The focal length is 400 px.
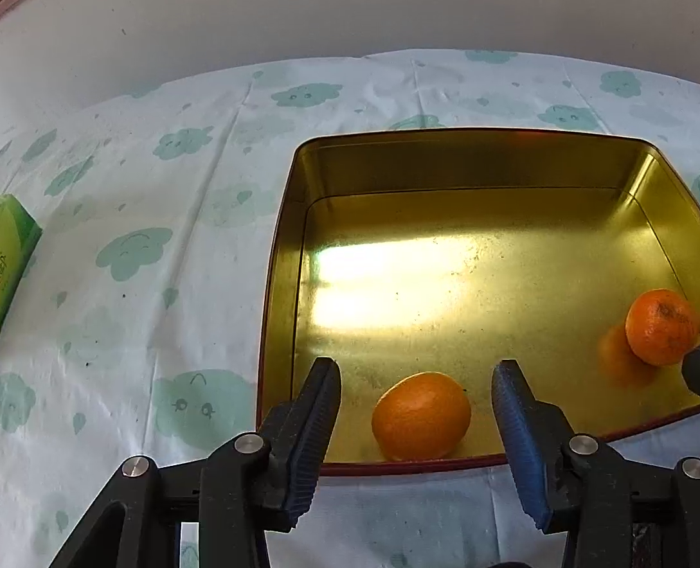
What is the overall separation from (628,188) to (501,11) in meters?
0.36

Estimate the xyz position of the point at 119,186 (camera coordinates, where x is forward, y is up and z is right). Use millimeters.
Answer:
(302, 82, -210)

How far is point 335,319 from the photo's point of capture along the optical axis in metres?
0.21

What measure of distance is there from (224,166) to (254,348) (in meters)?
0.16

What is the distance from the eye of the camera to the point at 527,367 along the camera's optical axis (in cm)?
17.8

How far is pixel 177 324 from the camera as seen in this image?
217mm

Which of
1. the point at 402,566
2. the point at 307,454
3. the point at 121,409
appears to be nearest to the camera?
the point at 307,454

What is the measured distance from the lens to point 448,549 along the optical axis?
137mm

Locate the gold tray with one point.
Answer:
[284,281]

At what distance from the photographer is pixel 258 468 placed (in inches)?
2.95

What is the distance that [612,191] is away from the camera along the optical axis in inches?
9.14

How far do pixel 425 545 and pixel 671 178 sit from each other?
249mm

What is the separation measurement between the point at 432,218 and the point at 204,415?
6.83 inches

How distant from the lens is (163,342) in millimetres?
210

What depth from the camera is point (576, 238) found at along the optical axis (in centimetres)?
21.8

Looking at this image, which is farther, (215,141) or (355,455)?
(215,141)

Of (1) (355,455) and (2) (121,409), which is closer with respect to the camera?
(1) (355,455)

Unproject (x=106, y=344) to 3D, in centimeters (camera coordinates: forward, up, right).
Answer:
(21.4, -3.9, -15.6)
